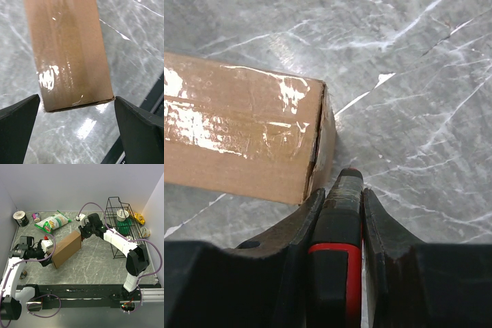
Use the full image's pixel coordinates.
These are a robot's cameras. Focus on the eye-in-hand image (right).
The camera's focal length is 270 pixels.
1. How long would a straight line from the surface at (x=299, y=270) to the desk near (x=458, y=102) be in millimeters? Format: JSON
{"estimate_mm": 296}
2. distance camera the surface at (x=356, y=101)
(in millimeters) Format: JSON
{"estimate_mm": 309}
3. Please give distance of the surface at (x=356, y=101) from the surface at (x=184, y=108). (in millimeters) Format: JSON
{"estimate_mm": 210}
